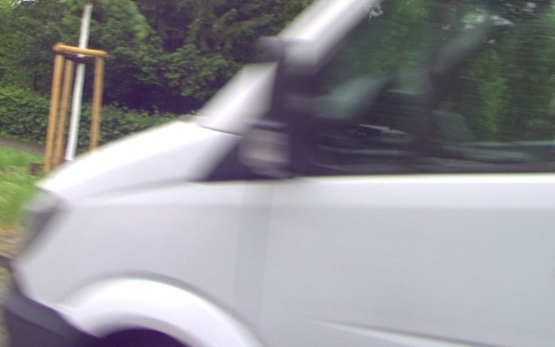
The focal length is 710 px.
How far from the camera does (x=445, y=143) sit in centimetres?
190

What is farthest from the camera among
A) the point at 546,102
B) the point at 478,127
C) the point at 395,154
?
the point at 395,154

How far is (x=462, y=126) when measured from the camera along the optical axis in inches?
72.8

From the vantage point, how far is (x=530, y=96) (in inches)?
68.9

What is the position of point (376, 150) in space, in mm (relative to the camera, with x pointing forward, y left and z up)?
(2073, -269, 67)

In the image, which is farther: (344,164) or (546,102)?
(344,164)

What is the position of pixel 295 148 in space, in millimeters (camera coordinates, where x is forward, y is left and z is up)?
(1862, -41, 65)

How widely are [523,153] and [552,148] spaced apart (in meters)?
0.06

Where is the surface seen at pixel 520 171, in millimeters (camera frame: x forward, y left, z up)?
(1724, -535, 11)

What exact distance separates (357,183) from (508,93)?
1.33 ft

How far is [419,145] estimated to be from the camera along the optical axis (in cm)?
177

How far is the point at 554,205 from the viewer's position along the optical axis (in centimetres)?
171

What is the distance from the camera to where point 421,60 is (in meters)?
1.90

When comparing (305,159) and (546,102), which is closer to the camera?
(546,102)

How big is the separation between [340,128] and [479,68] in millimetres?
366

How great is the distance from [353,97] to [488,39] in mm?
348

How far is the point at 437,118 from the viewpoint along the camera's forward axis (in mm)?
1785

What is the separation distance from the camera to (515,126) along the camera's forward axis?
1750mm

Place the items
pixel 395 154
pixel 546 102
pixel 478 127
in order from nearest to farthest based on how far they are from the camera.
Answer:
pixel 546 102 → pixel 478 127 → pixel 395 154

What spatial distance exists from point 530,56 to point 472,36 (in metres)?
0.13

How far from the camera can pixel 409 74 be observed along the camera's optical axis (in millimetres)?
1909

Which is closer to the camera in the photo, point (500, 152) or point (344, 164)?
point (500, 152)

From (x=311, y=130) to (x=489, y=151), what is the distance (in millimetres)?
428
